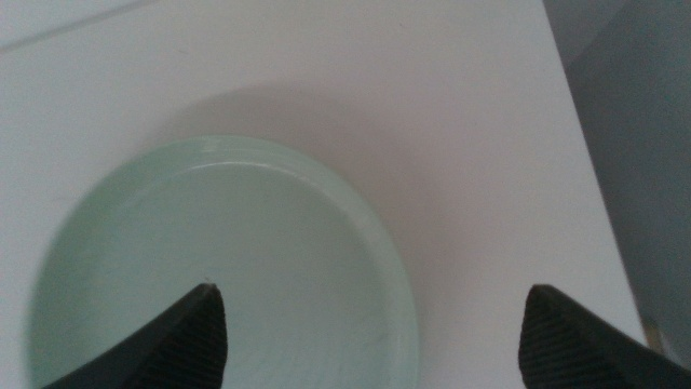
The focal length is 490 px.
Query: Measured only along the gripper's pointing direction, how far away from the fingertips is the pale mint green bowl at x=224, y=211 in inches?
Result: Close to 4.7 inches.
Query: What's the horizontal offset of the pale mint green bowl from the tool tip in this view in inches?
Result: About 2.6 inches to the left.
